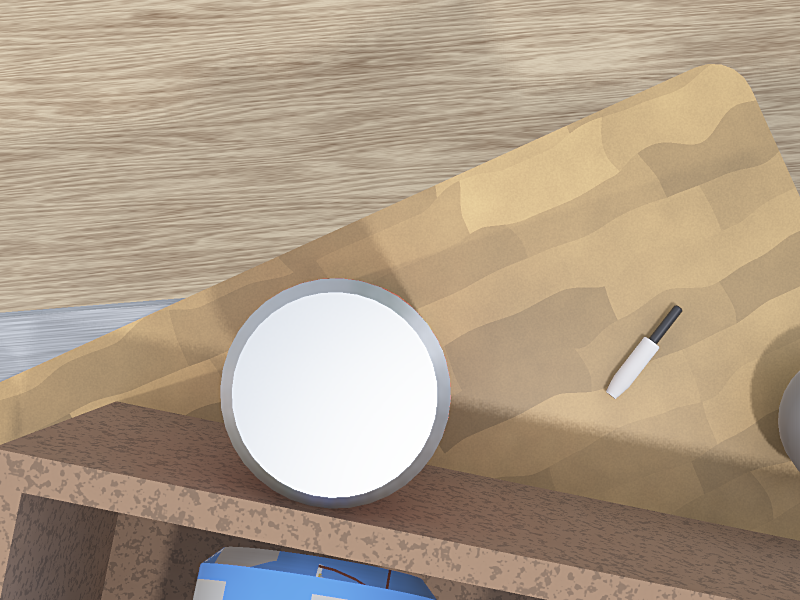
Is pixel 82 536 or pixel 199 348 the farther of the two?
pixel 199 348

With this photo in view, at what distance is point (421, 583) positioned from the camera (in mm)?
300

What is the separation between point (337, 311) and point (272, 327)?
19mm

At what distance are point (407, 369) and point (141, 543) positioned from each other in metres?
0.179

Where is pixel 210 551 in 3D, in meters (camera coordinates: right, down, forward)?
(-0.077, 0.102, 0.391)

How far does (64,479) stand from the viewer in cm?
27.4

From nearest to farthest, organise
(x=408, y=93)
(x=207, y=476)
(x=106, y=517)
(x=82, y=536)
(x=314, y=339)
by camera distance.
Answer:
(x=314, y=339)
(x=207, y=476)
(x=82, y=536)
(x=106, y=517)
(x=408, y=93)

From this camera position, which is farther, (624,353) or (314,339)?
(624,353)

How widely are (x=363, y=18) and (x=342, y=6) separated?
1.05 inches

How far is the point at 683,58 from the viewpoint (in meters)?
1.067

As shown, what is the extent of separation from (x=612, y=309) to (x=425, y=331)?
14.4cm

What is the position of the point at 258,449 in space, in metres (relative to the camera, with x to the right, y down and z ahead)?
(-0.040, 0.042, 0.272)

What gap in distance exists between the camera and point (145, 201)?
3.505 feet

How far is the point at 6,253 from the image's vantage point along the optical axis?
1.069 metres

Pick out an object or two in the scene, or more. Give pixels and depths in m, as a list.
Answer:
- can [335, 393]: 0.272 m

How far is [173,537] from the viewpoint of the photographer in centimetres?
39.1

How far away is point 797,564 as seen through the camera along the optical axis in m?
0.344

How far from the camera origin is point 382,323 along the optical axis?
27.2 centimetres
